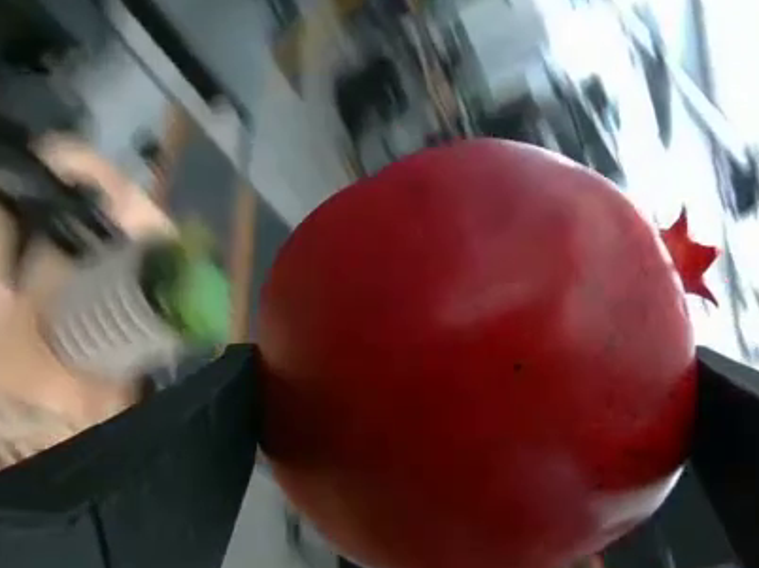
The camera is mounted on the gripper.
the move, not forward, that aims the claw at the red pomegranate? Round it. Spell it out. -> Left by zero centimetres, then up by two centimetres
